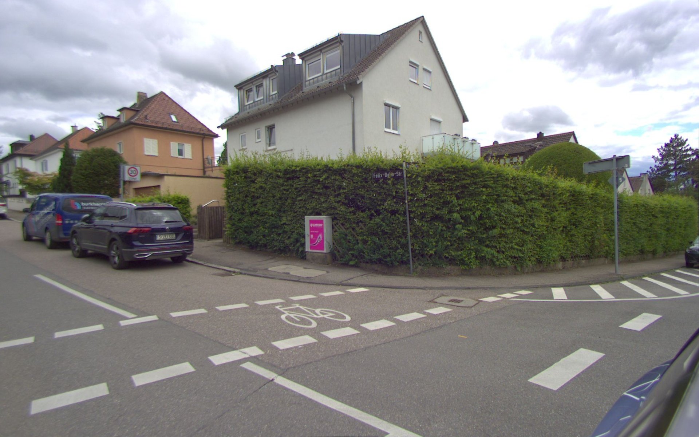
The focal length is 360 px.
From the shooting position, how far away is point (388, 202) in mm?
9394

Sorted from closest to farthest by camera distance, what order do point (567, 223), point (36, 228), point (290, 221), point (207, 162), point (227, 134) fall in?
point (290, 221) < point (567, 223) < point (36, 228) < point (227, 134) < point (207, 162)

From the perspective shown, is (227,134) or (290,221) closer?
(290,221)

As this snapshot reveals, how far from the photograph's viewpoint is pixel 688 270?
13589mm

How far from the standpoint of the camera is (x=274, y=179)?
11.1m

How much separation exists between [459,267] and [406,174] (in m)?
2.76

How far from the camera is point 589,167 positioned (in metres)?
12.8

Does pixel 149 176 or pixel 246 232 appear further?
pixel 149 176

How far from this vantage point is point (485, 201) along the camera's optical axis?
9524 mm

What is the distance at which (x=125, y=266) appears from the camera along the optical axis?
919 centimetres

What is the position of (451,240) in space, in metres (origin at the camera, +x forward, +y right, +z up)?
(9.51, 2.81, -0.67)

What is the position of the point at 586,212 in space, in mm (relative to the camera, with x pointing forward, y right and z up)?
(12729, 8505, 70)

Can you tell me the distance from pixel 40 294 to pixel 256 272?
4.11 metres

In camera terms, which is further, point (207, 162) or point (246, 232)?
point (207, 162)

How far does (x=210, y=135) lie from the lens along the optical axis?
36.9 m

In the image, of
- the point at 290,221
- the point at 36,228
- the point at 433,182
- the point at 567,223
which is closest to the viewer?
the point at 433,182

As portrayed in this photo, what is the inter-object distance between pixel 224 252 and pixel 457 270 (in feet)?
23.9

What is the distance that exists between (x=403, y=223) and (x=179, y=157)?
102ft

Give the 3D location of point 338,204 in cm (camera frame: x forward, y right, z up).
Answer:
(992, -16, 27)

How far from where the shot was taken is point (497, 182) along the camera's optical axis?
962cm

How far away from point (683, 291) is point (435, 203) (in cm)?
601

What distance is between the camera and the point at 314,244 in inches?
401

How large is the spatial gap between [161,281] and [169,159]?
1157 inches
